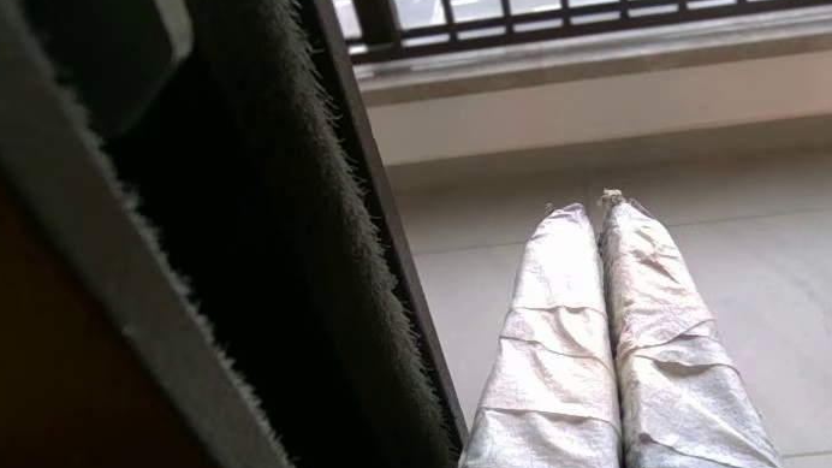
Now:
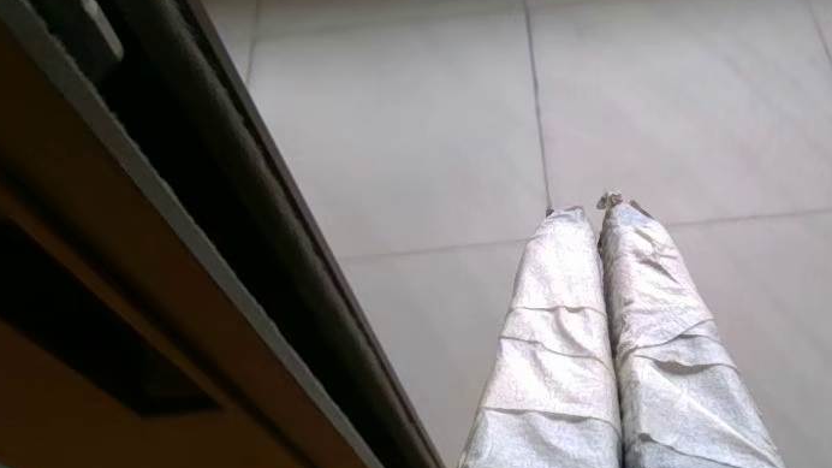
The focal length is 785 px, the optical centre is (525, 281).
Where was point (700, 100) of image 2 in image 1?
[772, 323]
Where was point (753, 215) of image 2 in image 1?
out of view
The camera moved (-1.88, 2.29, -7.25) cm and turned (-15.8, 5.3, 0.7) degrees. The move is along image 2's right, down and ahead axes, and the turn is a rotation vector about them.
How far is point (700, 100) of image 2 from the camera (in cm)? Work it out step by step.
Same point in image 1: (772, 323)
Lens distortion: small
Without the rotation = (772, 323) rotated by (15.8, -5.3, -0.7) degrees = (698, 102)
Shift in x = 698 − 700 = -2 px, too small to triangulate
Estimated depth ≈ 153.8 cm
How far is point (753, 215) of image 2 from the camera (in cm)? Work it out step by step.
Same point in image 1: out of view, so can't triangulate
Estimated depth ≈ 140.1 cm
